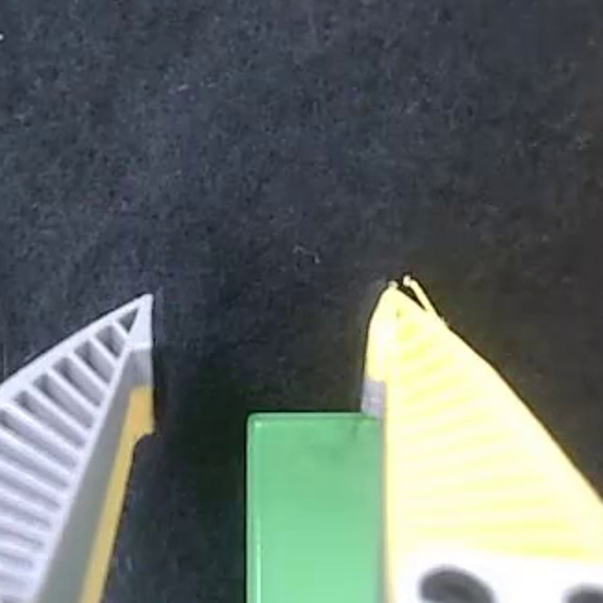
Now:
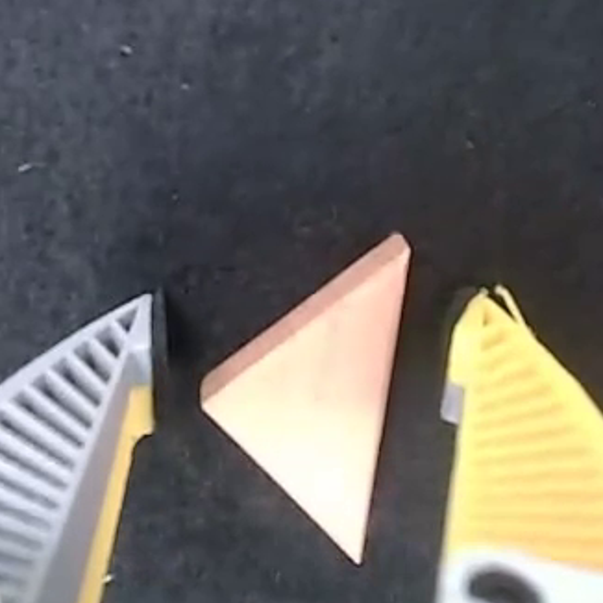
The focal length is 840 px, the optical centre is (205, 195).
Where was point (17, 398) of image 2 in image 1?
on the gripper
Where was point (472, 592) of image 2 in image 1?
on the gripper
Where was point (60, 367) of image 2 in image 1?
on the gripper
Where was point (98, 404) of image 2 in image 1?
on the gripper
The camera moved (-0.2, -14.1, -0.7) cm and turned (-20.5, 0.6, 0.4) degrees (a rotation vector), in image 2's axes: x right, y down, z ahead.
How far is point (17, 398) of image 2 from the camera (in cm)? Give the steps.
In image 1: it moves with the camera, so can't triangulate
Depth ≈ 9.9 cm
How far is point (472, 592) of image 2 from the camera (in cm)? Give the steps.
In image 1: it moves with the camera, so can't triangulate
Depth ≈ 7.3 cm
